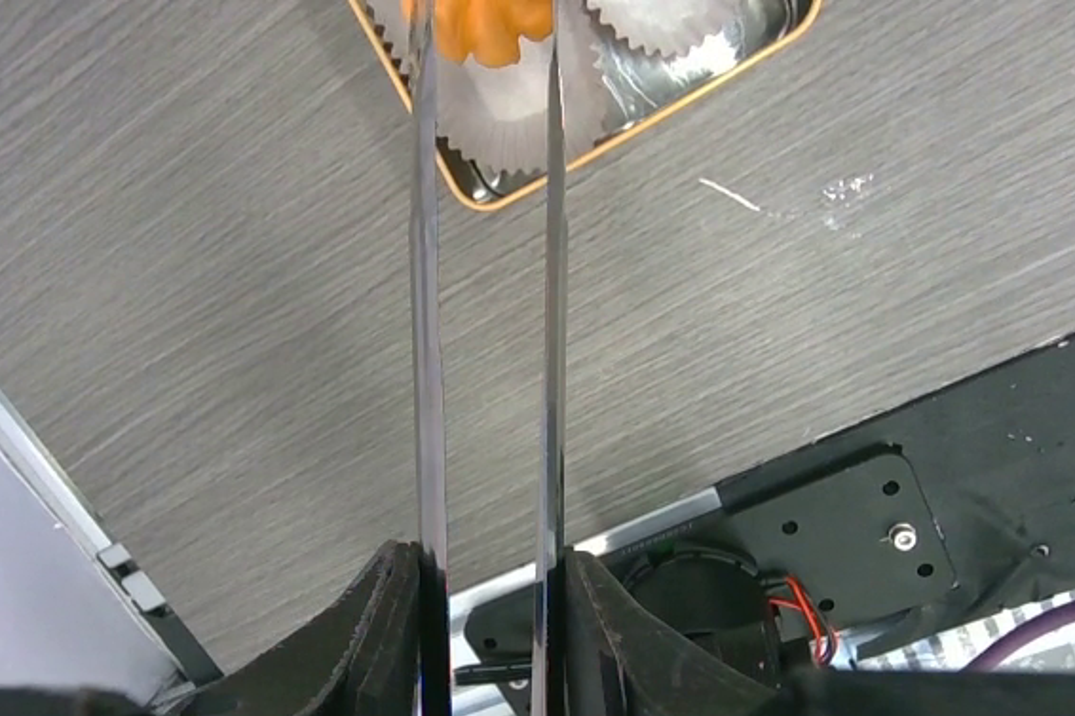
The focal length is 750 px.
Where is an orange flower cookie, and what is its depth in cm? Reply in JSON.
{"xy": [481, 29], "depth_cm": 21.4}
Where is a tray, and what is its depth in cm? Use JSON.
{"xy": [646, 86], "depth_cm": 24.9}
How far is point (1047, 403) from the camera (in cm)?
27.2
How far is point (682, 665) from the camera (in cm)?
8.3
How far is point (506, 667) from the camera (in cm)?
35.3
